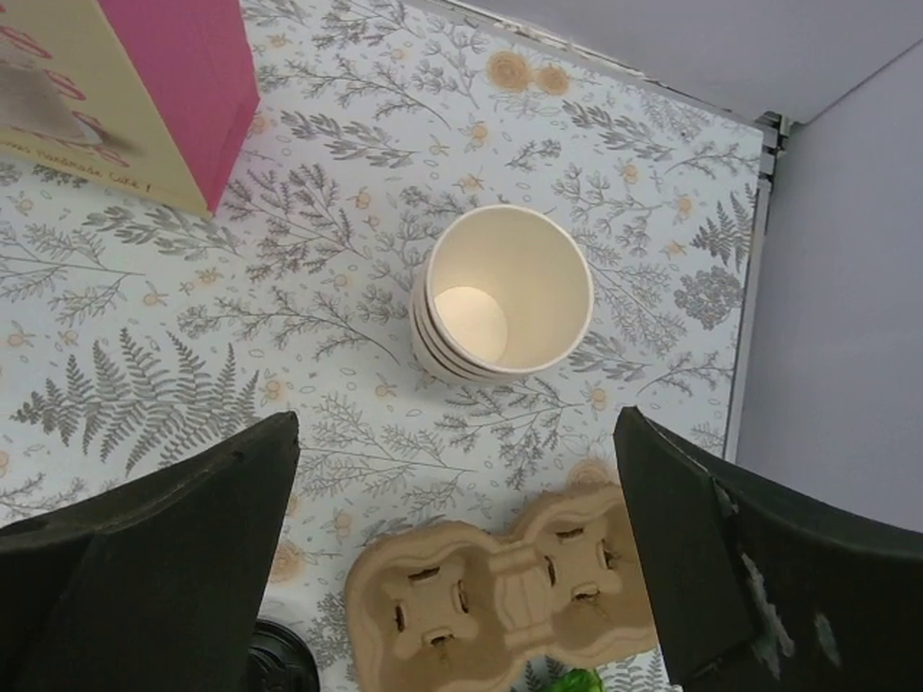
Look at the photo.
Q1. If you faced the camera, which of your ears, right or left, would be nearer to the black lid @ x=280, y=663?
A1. right

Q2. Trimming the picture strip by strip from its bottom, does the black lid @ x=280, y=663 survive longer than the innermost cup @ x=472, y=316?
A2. no

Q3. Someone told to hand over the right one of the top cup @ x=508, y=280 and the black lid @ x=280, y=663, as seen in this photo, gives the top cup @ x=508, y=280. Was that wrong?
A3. no

